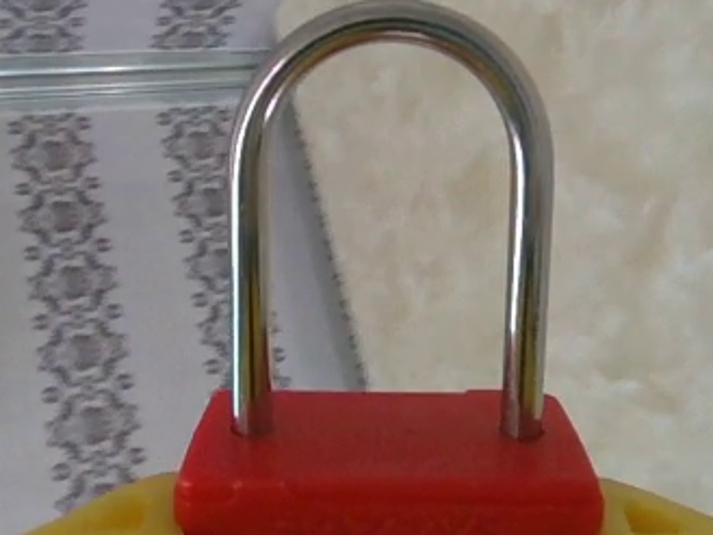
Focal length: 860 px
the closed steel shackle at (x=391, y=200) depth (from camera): 605mm
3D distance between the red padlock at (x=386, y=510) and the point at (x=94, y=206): 703mm
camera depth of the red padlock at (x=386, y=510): 78mm
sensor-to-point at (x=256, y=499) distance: 78mm
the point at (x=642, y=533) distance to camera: 83mm
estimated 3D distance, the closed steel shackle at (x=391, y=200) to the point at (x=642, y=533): 527mm
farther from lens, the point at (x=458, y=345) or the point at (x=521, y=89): the point at (x=458, y=345)
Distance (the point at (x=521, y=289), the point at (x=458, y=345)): 465mm
